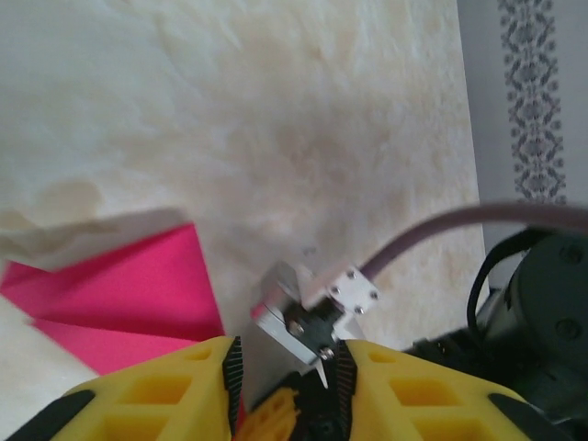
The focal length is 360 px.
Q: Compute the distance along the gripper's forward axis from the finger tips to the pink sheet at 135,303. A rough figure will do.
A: about 7 cm
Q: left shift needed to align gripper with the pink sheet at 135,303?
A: yes
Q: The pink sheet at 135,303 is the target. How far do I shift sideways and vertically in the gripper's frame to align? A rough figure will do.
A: left: 7 cm, then down: 4 cm
